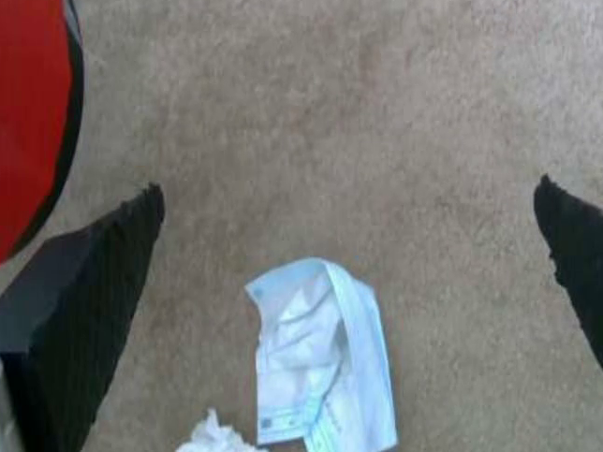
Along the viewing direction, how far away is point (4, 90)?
Looks like 23.8 cm.

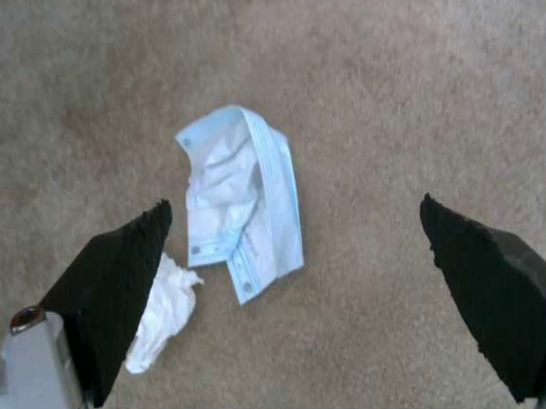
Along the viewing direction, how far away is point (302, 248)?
Looks like 22.2 cm.

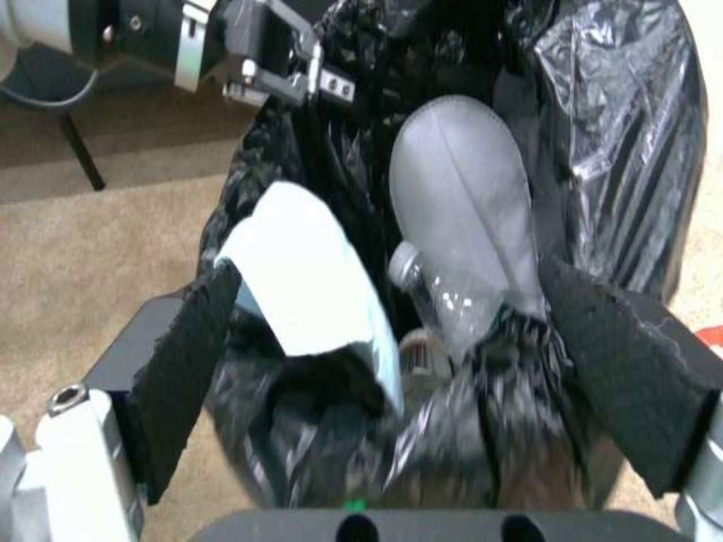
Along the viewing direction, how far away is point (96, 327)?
Looks like 70.6 cm.

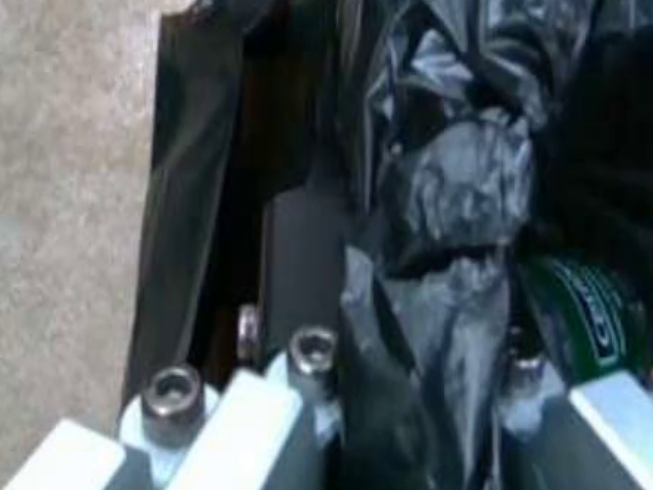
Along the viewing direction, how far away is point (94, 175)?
Looks like 44.6 cm.

